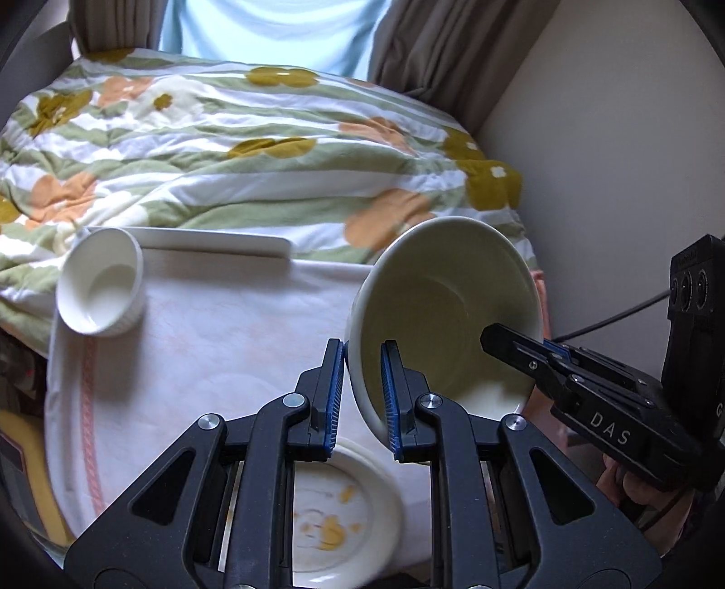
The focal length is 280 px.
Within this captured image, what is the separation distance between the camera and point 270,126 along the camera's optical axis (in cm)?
62.6

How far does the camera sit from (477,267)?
0.140m

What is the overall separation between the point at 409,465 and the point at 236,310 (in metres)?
0.239

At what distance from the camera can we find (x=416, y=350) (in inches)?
5.67

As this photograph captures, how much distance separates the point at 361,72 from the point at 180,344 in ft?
4.561

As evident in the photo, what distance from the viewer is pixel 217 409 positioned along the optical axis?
206mm

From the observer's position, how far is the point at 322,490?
0.186 meters

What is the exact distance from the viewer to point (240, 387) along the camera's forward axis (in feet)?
0.732

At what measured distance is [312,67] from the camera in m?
0.998

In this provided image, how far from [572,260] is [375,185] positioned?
2.266 feet

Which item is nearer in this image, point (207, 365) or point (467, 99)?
point (207, 365)

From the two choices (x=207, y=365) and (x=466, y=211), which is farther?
(x=466, y=211)

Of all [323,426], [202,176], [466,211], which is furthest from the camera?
[466,211]

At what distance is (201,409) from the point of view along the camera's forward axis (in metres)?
0.200

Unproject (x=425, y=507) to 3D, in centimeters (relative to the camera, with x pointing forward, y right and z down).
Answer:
(22.0, 6.8, 24.9)

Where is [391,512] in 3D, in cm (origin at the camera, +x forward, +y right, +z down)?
(17.8, 2.5, 20.4)

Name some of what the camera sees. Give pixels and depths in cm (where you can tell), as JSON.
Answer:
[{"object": "small white ribbed ceramic cup", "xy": [102, 290]}, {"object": "white cloth", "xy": [236, 326], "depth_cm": 24.6}, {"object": "big round cream ceramic bowl", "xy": [442, 313], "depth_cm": 14.8}]

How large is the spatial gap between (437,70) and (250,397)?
1.287 metres
